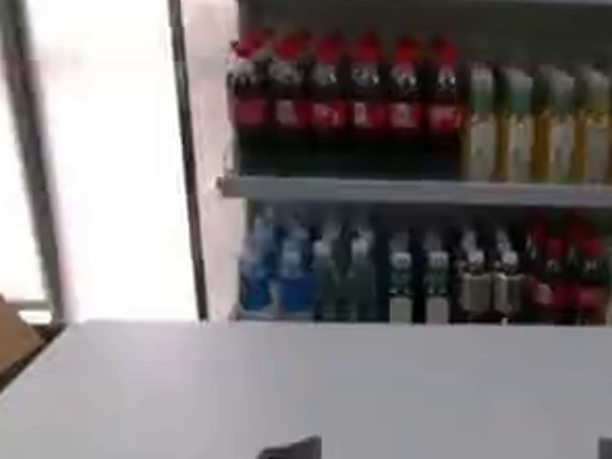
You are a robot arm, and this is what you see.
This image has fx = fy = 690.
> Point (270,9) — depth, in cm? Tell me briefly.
Point (270,9) lies at roughly 158.7 cm from the camera.
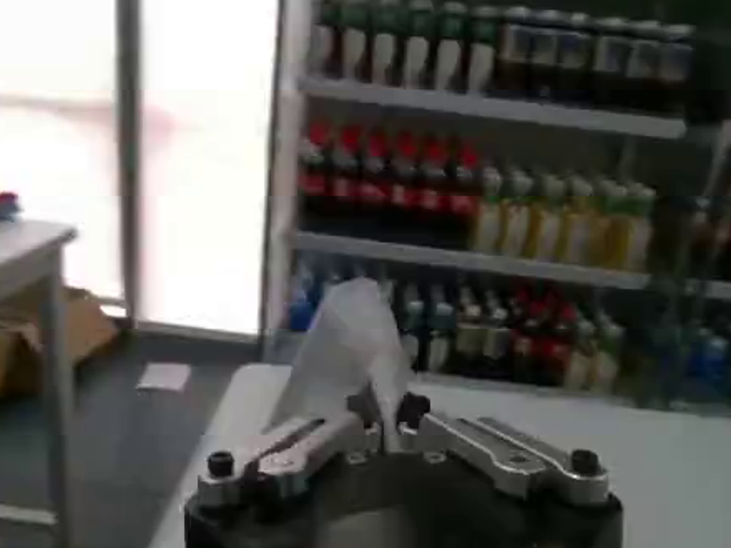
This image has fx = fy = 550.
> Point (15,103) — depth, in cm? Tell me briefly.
Point (15,103) lies at roughly 192.9 cm from the camera.
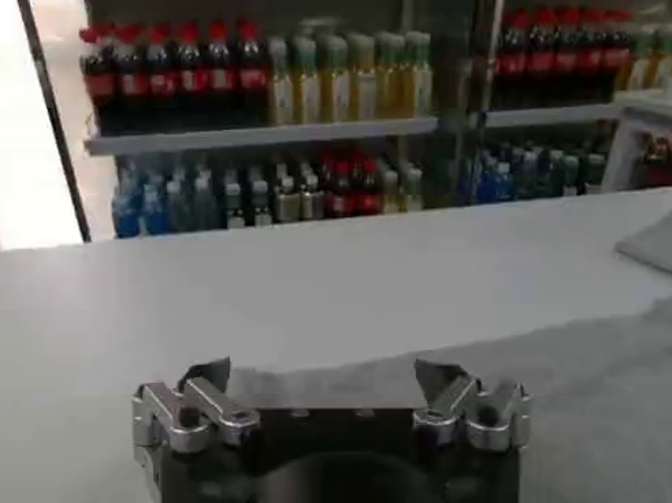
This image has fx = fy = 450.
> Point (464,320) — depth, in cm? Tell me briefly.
Point (464,320) lies at roughly 30.1 cm from the camera.
